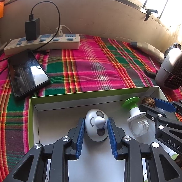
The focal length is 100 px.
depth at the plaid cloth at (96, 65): 22.4 cm
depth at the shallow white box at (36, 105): 11.5 cm
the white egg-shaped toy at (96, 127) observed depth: 10.8 cm
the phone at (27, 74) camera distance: 15.8 cm
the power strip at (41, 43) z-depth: 21.8 cm
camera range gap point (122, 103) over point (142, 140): 4.0 cm
